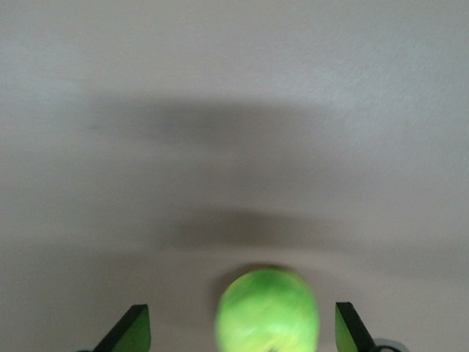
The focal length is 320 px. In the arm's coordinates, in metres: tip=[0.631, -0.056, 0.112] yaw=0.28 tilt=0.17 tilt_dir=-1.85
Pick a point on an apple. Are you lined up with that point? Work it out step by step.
Apple: pixel (265, 325)
Spot straight below the gripper: (260, 232)
Offset right in the image ≈ 0.008 m
Offset up in the image ≈ -0.043 m
Image right, in the arm's axes = (cos(yaw), sin(yaw)) = (cos(0.28), sin(0.28)) = (0.961, 0.276)
Image up, in the arm's axes = (-sin(yaw), cos(yaw)) = (-0.276, 0.961)
Move = offset right × image right + offset up × image up = 0.008 × (0.961, 0.276) + (-0.043) × (-0.276, 0.961) = (0.020, -0.039) m
Goal = tip + move = (0.631, -0.056) + (0.020, -0.039) = (0.651, -0.095) m
Length of the move = √(0.020² + (-0.039)²) = 0.044 m
Lined up (within 0.02 m)? 0.044 ≥ 0.02, so no
